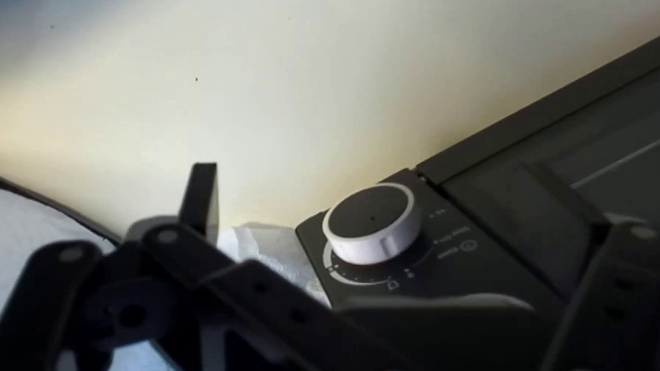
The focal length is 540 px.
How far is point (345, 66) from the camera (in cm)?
28.8
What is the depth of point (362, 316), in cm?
9.1
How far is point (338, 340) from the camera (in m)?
0.077
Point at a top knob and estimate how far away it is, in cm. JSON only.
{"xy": [374, 219], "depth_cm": 22.6}
